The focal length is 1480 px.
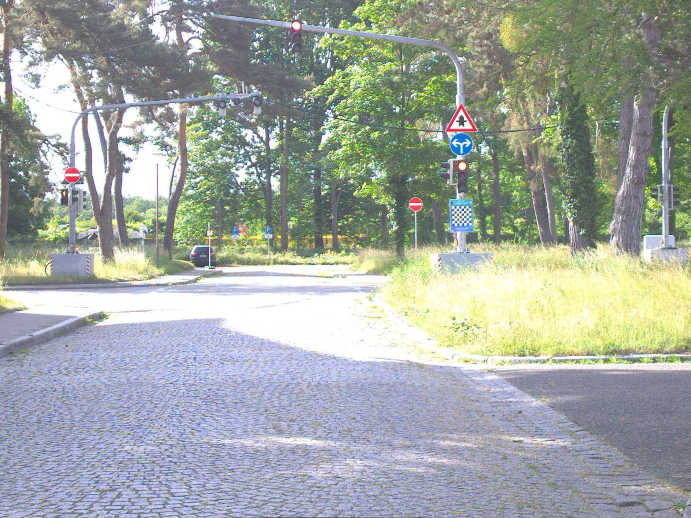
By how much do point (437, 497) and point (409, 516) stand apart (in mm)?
618

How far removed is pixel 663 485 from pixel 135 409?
206 inches

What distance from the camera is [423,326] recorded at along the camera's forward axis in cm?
2591

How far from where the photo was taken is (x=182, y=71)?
193ft

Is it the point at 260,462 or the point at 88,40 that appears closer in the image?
the point at 260,462

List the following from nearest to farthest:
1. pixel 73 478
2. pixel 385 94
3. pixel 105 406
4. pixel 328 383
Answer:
pixel 73 478, pixel 105 406, pixel 328 383, pixel 385 94

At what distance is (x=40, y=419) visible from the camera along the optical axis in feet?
40.9

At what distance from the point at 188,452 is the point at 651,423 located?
409 cm

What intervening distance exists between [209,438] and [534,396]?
473cm

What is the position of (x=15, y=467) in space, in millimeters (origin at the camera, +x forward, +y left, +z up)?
(9926, 2221, -1393)

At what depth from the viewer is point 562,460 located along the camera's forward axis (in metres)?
10.7

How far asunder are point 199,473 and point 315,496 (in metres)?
1.08

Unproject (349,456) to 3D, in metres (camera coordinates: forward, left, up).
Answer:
(10.48, -0.03, -1.39)

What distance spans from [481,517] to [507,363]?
1092cm

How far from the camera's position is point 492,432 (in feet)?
39.5

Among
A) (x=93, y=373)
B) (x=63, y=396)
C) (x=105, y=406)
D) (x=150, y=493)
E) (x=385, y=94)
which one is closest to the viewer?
(x=150, y=493)

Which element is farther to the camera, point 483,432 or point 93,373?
point 93,373

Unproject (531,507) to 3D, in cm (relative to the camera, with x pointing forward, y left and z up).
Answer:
(858, -107, -143)

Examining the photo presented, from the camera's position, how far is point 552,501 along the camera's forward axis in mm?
8845

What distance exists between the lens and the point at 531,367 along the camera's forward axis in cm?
1843

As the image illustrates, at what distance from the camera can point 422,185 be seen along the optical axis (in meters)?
63.9

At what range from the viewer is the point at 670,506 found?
8.79 metres

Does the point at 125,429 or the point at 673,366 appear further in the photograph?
the point at 673,366
